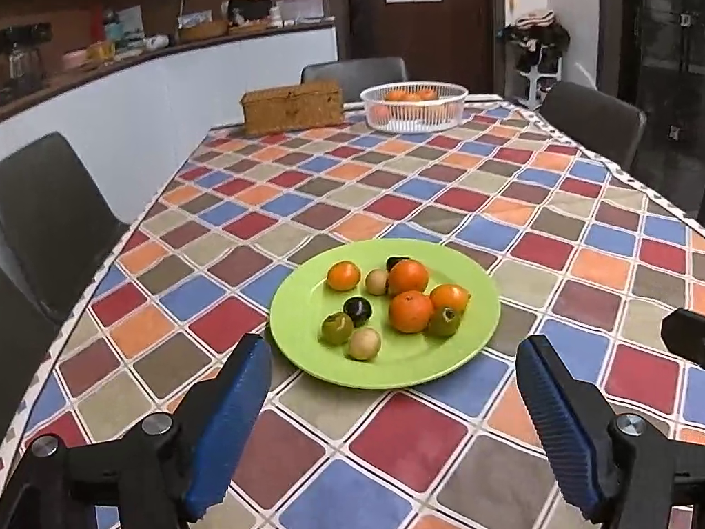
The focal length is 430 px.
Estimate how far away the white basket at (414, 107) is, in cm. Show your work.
Physical size: about 23.7 cm
Opposite edges: (364, 107), (465, 107)
Size in the image = 465 - 364 = 101 px
Distance from the camera = focal length * physical size / size in the image = 430 * 23.7 / 101 = 100.9 cm
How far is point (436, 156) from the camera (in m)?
0.807
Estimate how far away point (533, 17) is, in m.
2.045
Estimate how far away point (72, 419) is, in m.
0.282
